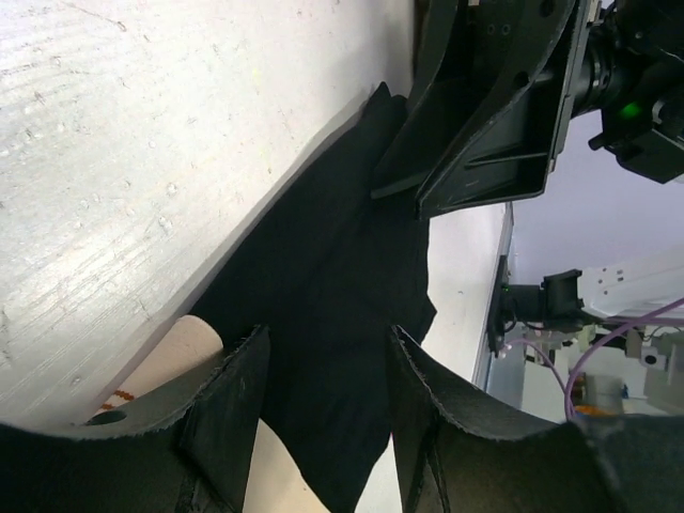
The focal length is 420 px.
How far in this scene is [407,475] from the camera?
95mm

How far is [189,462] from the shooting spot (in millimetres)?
72

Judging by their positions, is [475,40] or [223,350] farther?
[475,40]

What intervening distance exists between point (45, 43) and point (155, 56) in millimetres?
29

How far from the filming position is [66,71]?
9.4 cm

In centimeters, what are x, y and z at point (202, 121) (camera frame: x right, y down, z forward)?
(-4.6, -4.4, 13.1)

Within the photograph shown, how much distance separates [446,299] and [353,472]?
0.234 m

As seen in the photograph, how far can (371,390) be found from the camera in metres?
0.225

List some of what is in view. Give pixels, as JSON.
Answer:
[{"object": "waistband", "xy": [198, 354]}]

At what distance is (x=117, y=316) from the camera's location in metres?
0.105

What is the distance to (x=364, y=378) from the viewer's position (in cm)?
21.9

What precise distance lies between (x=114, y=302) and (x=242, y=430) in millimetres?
46

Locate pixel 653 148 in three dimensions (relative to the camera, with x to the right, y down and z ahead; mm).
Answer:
(172, -63, 233)

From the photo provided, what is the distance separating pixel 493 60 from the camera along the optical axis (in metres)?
0.212

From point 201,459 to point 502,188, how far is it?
20.7 cm

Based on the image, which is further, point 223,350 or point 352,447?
point 352,447

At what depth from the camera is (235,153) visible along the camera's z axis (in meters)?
0.144

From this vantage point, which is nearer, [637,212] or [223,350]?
[223,350]
